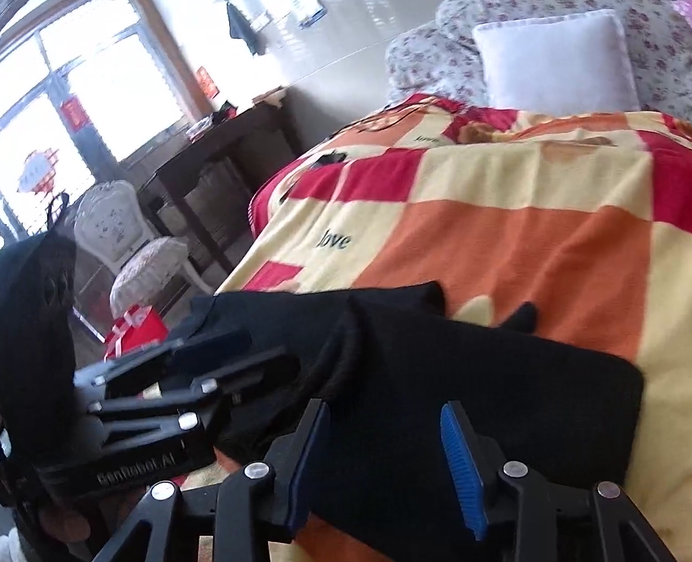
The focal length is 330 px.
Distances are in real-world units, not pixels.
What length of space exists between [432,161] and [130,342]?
1.390 metres

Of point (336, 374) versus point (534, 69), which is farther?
point (534, 69)

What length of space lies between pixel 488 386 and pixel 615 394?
0.062 m

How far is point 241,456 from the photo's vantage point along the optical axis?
7.36 inches

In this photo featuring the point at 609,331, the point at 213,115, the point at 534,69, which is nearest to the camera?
the point at 609,331

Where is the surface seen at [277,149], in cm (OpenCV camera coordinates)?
(-47.6, -89.5, 206.8)

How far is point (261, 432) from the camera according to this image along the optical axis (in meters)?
0.180

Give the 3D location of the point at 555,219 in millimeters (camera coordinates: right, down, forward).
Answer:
(161, -53, 216)

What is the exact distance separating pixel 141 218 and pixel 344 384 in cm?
212.0

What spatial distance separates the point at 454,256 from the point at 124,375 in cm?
25.4

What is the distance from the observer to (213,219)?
8.039 feet

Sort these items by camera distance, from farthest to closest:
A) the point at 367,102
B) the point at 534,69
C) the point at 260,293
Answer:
the point at 367,102
the point at 534,69
the point at 260,293

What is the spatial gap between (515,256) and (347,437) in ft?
0.574

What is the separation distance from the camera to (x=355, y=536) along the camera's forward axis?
12.5 cm

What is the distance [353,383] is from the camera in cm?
16.3

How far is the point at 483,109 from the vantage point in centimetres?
64.6

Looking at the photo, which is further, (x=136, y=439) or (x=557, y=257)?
(x=557, y=257)

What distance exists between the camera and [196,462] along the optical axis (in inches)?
3.84

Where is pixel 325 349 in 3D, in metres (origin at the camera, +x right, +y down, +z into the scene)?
(-0.012, 0.038, 0.181)

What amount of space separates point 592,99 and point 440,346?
0.695m

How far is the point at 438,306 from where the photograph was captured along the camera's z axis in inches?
7.82

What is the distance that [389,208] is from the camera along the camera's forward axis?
0.345 m

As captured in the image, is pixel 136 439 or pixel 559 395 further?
pixel 559 395
